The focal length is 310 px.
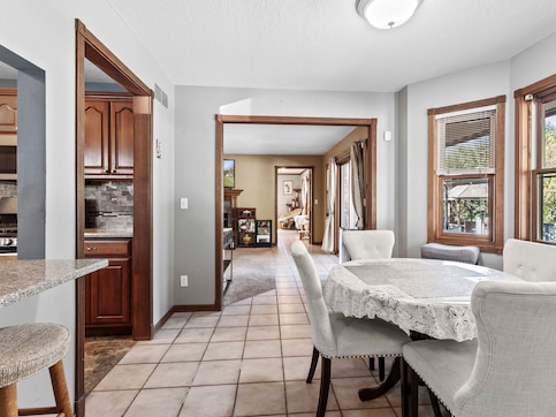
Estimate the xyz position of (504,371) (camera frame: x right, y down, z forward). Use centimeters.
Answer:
(77, 55, 103)

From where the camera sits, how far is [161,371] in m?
2.24

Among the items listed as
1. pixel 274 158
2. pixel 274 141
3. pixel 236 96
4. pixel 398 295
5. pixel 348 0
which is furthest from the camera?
pixel 274 158

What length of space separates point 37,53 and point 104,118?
1581 millimetres

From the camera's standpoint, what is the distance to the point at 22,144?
4.86 ft

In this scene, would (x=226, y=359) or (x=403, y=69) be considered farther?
(x=403, y=69)

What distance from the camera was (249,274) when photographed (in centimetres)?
498

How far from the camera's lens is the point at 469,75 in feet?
9.07

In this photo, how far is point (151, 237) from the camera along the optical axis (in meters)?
2.73

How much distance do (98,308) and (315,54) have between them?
2795 mm

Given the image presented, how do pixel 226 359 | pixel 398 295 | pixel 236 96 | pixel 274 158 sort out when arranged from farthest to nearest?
pixel 274 158, pixel 236 96, pixel 226 359, pixel 398 295

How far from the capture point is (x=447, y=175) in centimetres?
295

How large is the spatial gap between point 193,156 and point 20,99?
1872 millimetres

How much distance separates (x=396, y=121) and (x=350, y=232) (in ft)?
4.85

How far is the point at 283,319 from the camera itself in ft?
10.2

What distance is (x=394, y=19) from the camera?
5.97 feet

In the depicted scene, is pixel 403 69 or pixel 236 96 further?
pixel 236 96

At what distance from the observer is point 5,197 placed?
10.1ft

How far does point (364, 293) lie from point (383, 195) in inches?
80.0

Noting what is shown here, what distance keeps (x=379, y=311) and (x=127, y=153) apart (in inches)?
101

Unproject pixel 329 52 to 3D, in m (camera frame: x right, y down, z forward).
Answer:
(0.43, -1.28, 2.52)

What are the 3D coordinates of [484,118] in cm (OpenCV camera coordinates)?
(188, -83, 273)

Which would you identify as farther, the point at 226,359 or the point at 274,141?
the point at 274,141
